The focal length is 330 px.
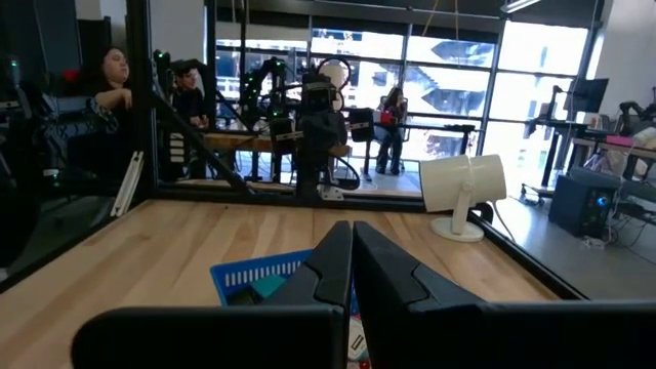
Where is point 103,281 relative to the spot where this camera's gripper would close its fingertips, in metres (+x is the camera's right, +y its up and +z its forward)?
(-0.300, -0.112, 0.320)

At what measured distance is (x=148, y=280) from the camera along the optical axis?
443 millimetres

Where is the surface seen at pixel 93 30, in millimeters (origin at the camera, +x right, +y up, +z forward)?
(-2210, 1436, 3140)

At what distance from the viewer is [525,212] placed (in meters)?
3.557

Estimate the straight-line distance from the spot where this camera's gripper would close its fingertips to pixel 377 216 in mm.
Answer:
650

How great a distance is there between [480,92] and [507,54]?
537 millimetres

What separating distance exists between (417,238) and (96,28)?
3.766 meters

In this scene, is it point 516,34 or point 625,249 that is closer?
point 625,249

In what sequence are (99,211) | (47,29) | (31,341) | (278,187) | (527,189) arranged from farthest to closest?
(527,189), (47,29), (278,187), (99,211), (31,341)

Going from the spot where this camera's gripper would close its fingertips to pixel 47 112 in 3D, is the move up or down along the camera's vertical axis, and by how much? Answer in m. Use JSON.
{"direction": "up", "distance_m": 0.166}

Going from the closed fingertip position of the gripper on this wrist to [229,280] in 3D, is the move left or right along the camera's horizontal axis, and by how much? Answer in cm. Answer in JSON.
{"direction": "left", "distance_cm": 12.3}

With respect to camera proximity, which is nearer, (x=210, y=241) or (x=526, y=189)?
(x=210, y=241)

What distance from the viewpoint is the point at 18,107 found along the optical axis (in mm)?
670

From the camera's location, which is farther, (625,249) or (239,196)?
(625,249)

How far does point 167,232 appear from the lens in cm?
59.0

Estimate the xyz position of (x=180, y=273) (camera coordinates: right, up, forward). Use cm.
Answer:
(-20.3, -12.9, 46.6)

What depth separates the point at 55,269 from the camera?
0.449 metres

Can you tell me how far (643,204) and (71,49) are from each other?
210.18 inches

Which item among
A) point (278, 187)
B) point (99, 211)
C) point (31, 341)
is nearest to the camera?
point (31, 341)

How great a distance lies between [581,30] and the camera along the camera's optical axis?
3928 millimetres

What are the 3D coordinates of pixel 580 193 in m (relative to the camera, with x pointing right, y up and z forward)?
(2.287, -0.108, 2.968)

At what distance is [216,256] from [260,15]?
413.4 centimetres

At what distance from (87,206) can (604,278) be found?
2985mm

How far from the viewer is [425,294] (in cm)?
6.1

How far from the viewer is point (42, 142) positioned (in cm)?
71.8

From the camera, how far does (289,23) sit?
402.4 centimetres

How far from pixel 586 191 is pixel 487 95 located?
66.76 inches
